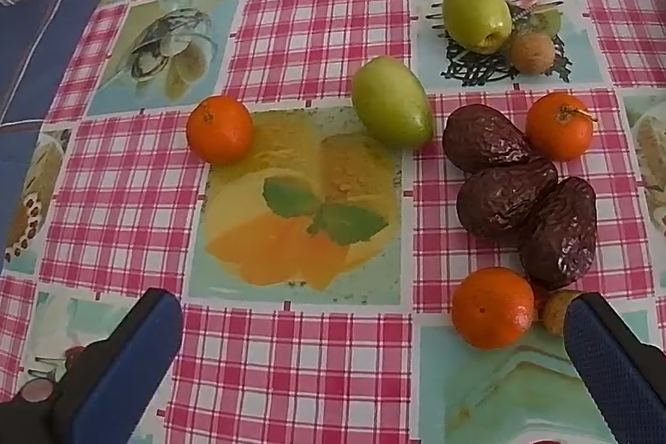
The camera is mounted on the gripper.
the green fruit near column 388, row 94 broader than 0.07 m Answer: No
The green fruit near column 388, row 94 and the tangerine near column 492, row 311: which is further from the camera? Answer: That would be the green fruit.
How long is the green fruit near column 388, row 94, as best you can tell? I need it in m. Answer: About 0.049 m.
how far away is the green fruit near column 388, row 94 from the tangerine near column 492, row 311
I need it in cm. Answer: About 11.4 cm, straight-line.
